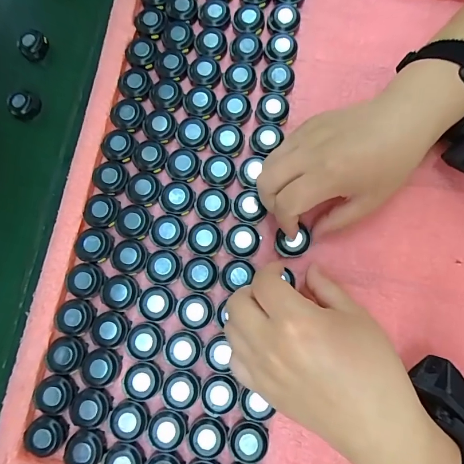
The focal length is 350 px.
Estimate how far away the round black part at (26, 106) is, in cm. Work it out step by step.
Opposite edges: (7, 106), (41, 106)
True size ≈ 3.5 cm
Apparent size = 41 - 7 = 34 px
Depth = focal length × true size / apparent size = 350 × 3.5 / 34 = 36.0 cm
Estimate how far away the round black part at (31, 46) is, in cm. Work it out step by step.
Opposite edges: (33, 29), (33, 62)
True size ≈ 3.5 cm
Apparent size = 62 - 29 = 33 px
Depth = focal length × true size / apparent size = 350 × 3.5 / 33 = 37.1 cm
